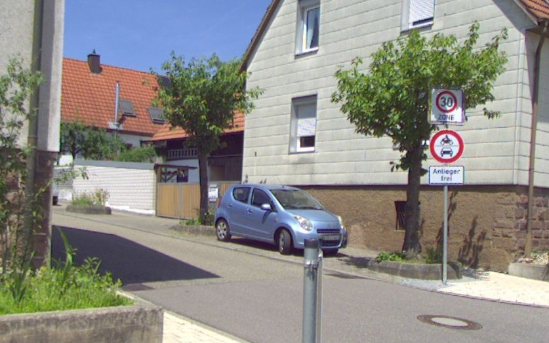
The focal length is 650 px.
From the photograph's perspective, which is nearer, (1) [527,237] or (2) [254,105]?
(1) [527,237]

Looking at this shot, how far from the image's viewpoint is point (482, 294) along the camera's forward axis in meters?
10.7

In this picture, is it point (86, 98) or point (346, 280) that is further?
point (86, 98)

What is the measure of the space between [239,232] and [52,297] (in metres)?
10.9

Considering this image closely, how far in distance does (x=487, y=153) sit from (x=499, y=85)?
53.6 inches

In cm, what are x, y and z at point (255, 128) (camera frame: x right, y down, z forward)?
(-62, -125, 2008)

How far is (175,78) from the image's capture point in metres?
17.1

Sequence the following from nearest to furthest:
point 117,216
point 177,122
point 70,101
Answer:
1. point 177,122
2. point 117,216
3. point 70,101

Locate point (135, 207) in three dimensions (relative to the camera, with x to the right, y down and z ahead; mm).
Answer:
(-5542, 1374, 25344)

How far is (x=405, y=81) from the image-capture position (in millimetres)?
11935

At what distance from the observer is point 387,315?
323 inches

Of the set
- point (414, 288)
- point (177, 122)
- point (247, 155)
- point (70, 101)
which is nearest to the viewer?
point (414, 288)

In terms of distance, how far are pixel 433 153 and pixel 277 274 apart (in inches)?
136

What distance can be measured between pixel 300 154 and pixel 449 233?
507cm

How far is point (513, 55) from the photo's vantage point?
14133 mm

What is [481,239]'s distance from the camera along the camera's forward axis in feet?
47.3

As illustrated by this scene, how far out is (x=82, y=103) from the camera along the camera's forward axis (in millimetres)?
41877

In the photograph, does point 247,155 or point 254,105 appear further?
point 247,155

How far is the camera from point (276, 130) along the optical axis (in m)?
19.4

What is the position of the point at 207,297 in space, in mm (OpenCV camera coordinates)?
(-880, 1579, 8368)

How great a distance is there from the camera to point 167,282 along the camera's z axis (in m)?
9.16

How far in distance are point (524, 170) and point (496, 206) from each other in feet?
2.92

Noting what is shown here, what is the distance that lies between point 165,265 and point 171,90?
7387 mm
